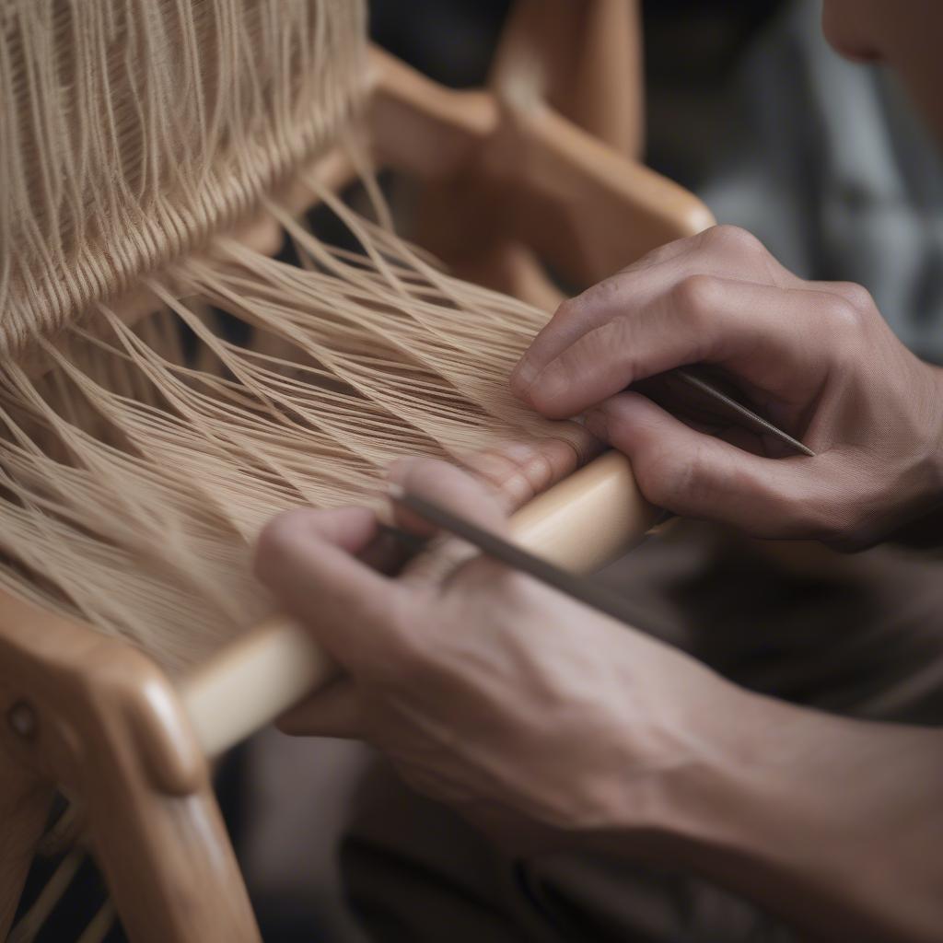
Width of the wooden dowel @ column 305, row 667 please. Reply in plain English.
=> A gripper closing on the wooden dowel @ column 305, row 667 needs an opening of about 29 mm.
